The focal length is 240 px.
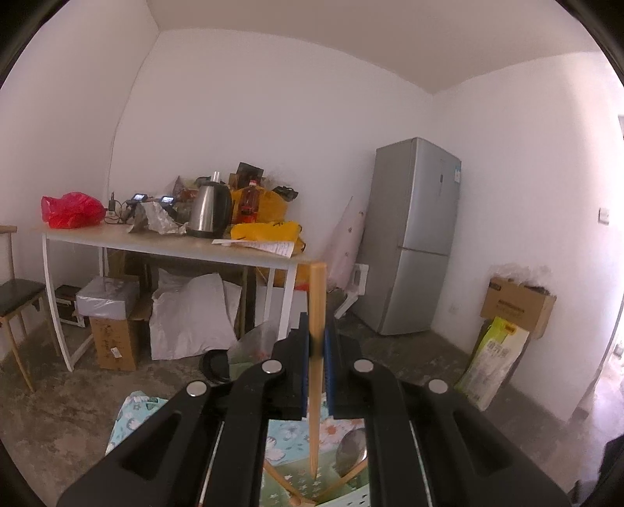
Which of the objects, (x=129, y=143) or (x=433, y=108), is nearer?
(x=129, y=143)

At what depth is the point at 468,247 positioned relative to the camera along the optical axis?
172.7 centimetres

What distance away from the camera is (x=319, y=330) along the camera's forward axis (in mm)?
110

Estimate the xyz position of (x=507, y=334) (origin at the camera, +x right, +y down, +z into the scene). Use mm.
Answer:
(1111, 408, 984)

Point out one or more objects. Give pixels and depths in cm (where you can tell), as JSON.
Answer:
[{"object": "white table", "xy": [176, 244], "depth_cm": 68.7}, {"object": "chair", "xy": [16, 296]}, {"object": "grey fridge", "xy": [410, 234], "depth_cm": 167.3}, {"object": "metal spoon", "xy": [351, 452], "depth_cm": 17.6}, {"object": "wooden chopstick", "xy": [317, 296], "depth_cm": 11.9}, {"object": "kettle", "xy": [209, 213], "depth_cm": 82.6}]

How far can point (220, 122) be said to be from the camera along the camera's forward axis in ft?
5.442

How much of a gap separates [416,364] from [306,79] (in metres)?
2.548

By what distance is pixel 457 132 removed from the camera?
179.2 cm

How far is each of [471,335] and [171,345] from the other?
7.067ft

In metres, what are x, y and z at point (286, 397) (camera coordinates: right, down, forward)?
(-0.008, 0.043, 0.068)

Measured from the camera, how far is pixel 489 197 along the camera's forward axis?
1516 mm

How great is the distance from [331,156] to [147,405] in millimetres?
2114

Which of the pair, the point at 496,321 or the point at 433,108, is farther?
the point at 433,108

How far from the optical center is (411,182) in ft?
5.281

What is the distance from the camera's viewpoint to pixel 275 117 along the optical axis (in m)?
1.771

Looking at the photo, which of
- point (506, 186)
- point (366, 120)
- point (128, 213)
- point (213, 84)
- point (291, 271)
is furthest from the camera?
point (366, 120)

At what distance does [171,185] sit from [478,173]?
244.4 cm

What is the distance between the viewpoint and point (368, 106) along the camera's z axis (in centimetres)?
195.7
